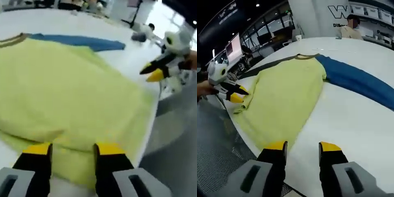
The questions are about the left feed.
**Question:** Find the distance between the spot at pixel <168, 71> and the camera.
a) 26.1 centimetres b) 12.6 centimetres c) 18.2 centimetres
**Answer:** a)

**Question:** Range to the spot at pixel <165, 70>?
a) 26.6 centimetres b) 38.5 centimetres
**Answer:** a)

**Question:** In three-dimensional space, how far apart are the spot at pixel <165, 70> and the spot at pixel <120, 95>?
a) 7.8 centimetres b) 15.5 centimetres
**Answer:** b)

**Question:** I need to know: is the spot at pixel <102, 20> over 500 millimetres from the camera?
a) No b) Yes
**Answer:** b)

